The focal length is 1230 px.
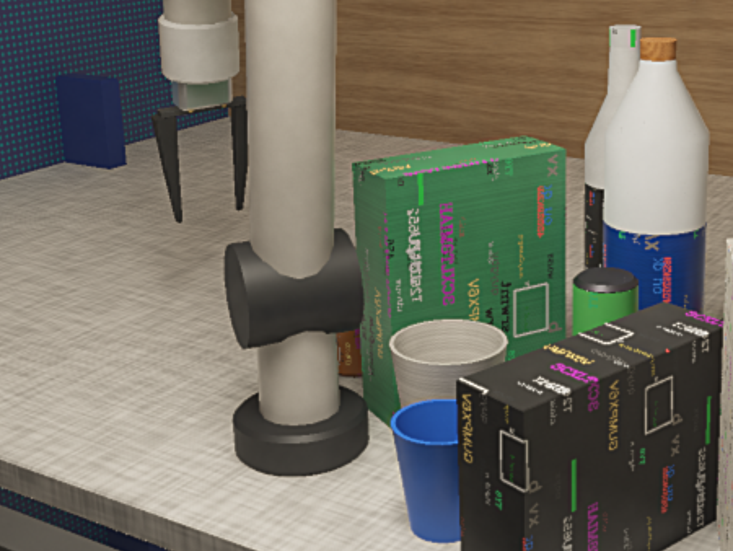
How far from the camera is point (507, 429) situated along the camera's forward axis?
74.1cm

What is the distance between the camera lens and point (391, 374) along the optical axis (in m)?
1.021

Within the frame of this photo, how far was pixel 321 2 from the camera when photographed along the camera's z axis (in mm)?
840

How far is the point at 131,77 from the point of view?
209.2 centimetres

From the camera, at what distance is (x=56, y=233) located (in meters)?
1.632

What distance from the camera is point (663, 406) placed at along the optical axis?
2.649 ft

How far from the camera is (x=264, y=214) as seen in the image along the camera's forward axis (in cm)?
91.8

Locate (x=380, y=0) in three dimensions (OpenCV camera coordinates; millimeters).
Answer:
(22, -456, 2025)

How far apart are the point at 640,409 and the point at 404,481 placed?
0.585 ft

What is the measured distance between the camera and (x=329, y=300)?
3.106 ft

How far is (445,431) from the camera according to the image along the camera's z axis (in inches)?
35.62

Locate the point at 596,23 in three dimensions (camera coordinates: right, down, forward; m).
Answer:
(0.345, -0.377, 1.805)

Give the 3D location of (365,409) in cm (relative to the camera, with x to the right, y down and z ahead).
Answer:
(0.0, 10.8, 100.8)
